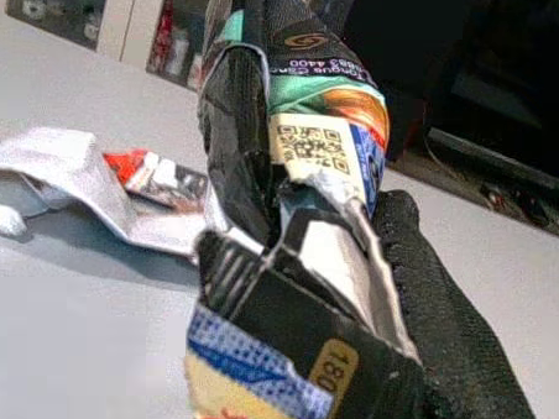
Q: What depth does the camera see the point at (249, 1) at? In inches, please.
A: 4
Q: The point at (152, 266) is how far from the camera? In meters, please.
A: 0.34
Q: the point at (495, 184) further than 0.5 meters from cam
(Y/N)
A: Y
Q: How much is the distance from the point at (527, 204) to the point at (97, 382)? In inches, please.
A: 42
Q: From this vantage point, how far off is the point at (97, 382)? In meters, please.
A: 0.25
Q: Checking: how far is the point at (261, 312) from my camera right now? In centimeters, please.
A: 7
